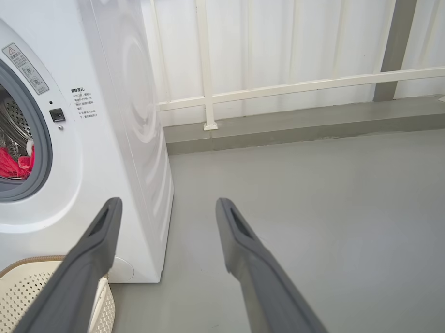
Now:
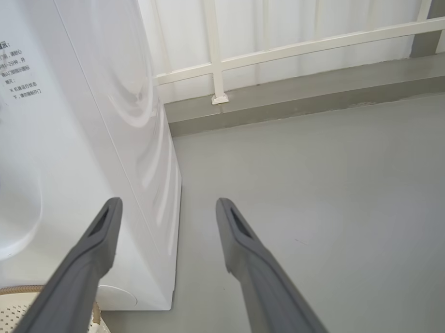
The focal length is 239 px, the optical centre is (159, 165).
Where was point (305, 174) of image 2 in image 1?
[274, 190]
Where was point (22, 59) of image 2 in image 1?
[90, 97]
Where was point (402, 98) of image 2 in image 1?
[360, 135]
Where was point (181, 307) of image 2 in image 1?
[169, 284]
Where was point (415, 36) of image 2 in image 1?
[376, 84]
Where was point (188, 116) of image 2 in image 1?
[183, 138]
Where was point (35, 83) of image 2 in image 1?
[94, 110]
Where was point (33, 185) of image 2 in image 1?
[75, 173]
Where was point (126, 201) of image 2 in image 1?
[135, 189]
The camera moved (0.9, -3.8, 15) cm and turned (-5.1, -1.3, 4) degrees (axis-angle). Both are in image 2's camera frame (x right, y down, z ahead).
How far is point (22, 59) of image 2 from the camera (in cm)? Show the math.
Match in image 1: (90, 97)
Lens distortion: small
Without the rotation = (90, 97) rotated by (5.1, 1.3, -4) degrees = (89, 79)
Shift in x = 89 - 22 = 67 px
Pixels from centre = 89 - 159 = -70 px
Depth = (focal length * move right - pixels from centre * move ahead) / shift = (239 * 0.9 - (-70) * 15) / 67 = (215.1 - (-1050)) / 67 = 1265.1 / 67 = 18.9 cm
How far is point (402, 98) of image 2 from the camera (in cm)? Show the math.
Match in image 1: (360, 135)
Lens distortion: too large to triangulate
Estimated depth ≈ 77.9 cm
